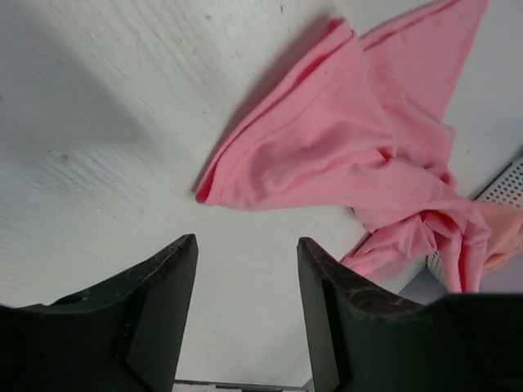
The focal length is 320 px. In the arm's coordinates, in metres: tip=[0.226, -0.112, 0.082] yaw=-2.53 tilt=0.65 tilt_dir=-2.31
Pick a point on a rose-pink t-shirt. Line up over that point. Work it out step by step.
Rose-pink t-shirt: at (327, 147)
Spot straight below the gripper: (180, 166)
Gap right in the picture ≈ 0.094 m
Gap up in the picture ≈ -0.009 m (measured in the arm's xy plane; from this camera angle, the point appears above the landing spot)
Picture right, in the arm's axes = (cos(yaw), sin(yaw)) = (cos(-2.53), sin(-2.53)) = (-0.819, -0.574)
Picture up, in the arm's axes = (-sin(yaw), cos(yaw)) = (0.574, -0.819)
Move = gap right * picture right + gap up * picture up = 0.094 * (-0.819, -0.574) + (-0.009) * (0.574, -0.819) = (-0.082, -0.047) m
Goal = tip + move = (0.226, -0.112) + (-0.082, -0.047) = (0.144, -0.159) m
Distance to move = sqrt((-0.082)^2 + (-0.047)^2) = 0.095 m
Lined up to begin with (within 0.02 m)? 0.095 >= 0.02, so no
